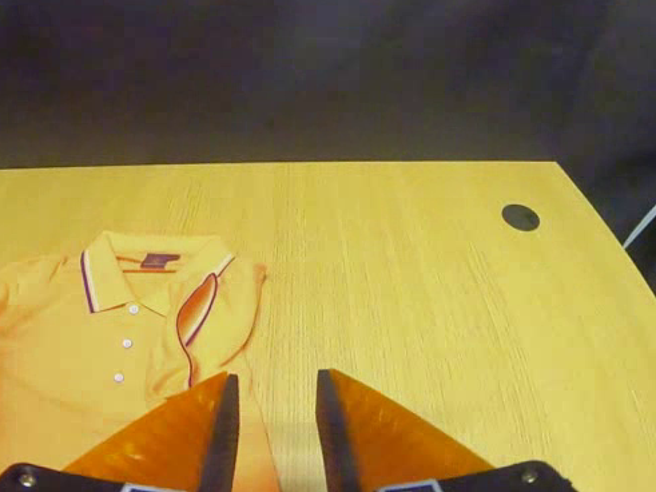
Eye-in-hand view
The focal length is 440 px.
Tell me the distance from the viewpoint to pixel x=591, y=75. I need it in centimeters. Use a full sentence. Pixel x=591, y=75 appears at a camera distance of 51.7 cm.
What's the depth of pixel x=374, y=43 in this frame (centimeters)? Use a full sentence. Looking through the camera, pixel x=374, y=43 is about 49.8 cm away.
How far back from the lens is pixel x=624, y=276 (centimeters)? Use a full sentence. Along the camera's viewing axis, pixel x=624, y=276 is 44.2 cm out.
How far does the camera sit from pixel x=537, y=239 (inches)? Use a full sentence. Relative to the camera, pixel x=537, y=239 sits at a depth of 19.7 in.
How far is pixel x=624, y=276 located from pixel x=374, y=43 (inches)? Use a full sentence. The distance separating pixel x=624, y=276 and pixel x=374, y=43 is roughly 18.3 in.
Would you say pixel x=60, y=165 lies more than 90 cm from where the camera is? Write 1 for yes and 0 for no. 0
